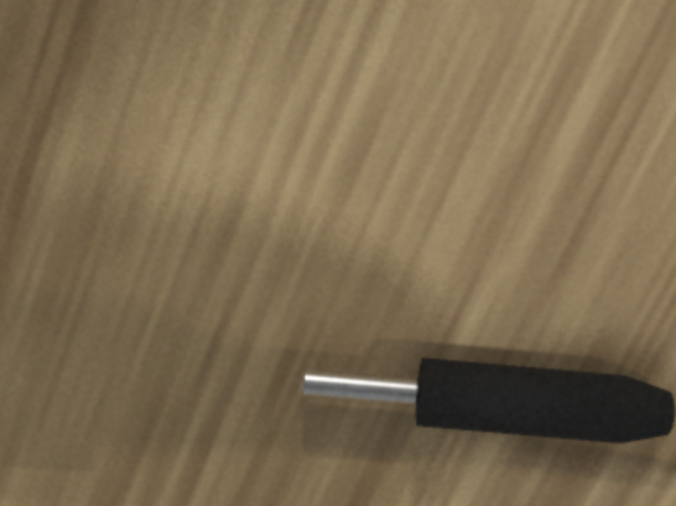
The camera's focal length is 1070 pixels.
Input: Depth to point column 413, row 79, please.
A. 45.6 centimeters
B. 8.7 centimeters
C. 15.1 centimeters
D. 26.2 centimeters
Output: C
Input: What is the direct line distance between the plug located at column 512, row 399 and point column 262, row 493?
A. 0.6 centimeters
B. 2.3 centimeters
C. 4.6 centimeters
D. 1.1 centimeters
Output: C
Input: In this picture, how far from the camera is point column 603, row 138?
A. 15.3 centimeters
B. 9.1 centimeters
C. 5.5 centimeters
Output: A
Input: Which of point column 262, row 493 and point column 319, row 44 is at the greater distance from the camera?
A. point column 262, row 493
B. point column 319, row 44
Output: A
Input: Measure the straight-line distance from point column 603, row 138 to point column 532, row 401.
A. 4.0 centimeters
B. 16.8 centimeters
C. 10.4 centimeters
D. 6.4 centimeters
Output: A
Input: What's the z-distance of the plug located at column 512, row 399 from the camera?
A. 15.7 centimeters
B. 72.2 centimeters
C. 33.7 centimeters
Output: A
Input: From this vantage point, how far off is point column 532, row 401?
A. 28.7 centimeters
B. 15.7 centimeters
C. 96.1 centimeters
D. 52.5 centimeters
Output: B
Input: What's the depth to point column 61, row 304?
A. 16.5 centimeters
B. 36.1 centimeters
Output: A
